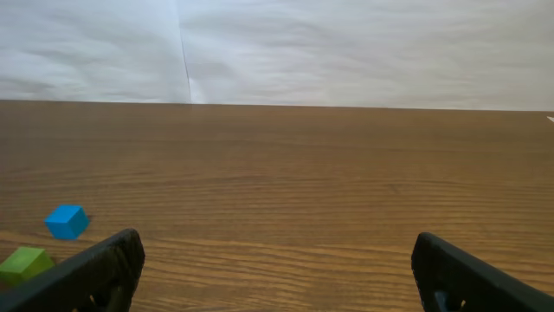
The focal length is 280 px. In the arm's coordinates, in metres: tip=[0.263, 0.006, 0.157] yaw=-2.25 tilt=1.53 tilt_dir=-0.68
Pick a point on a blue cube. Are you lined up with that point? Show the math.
Blue cube: pixel (66, 220)
Going straight down, the gripper lands: below the image
Error right in the image: about -0.233 m
Error up in the image: about 0.155 m
Image right, in the arm's axes = (cos(yaw), sin(yaw)) = (cos(-2.25), sin(-2.25)) = (-0.628, -0.778)
Image up, in the arm's axes = (-sin(yaw), cos(yaw)) = (0.778, -0.628)
Move = error right * image right + error up * image up = -0.233 * (-0.628, -0.778) + 0.155 * (0.778, -0.628) = (0.267, 0.084) m
Goal = tip + move = (0.263, 0.006) + (0.267, 0.084) = (0.530, 0.090) m
Length of the move = sqrt(0.267^2 + 0.084^2) = 0.280 m
Lined up (within 0.02 m)? 0.280 >= 0.02, so no
